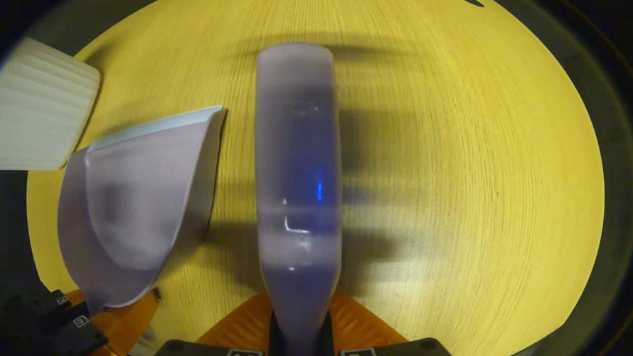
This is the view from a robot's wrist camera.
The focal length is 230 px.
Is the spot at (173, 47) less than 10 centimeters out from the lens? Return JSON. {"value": false}
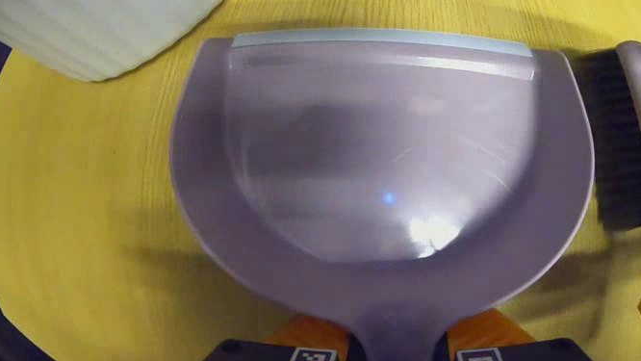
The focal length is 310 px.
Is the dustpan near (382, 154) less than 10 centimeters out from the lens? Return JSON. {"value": false}
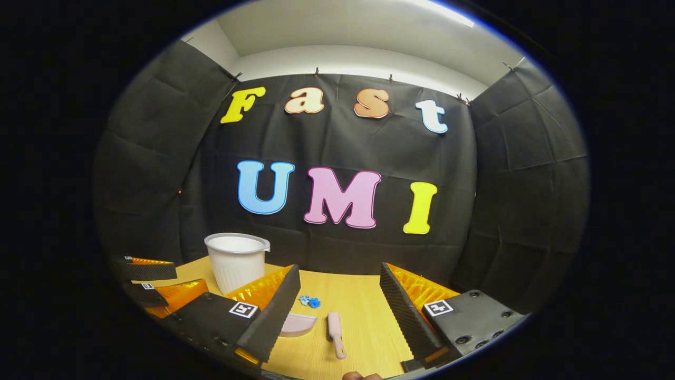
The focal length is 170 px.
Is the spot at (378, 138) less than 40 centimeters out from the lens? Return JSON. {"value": false}
